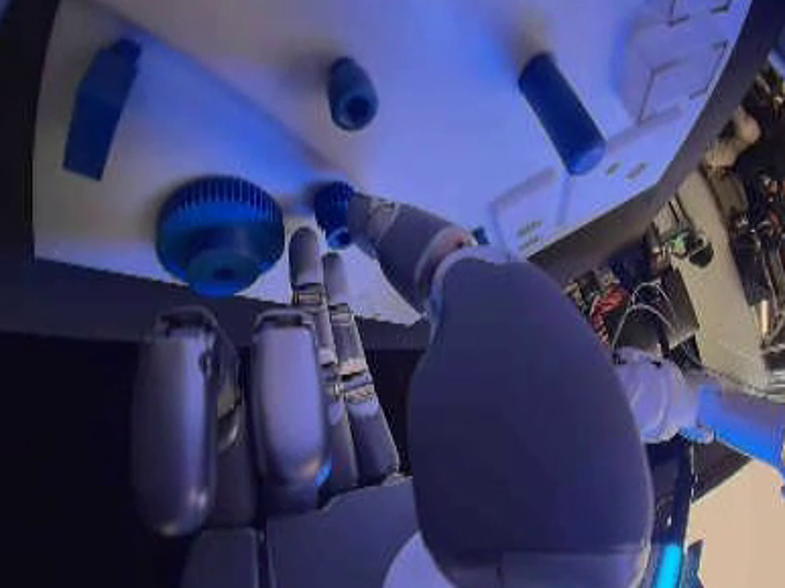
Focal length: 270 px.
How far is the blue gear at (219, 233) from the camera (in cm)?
10.4
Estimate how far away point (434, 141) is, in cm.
10.7
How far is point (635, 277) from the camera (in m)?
0.544
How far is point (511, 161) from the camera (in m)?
0.140
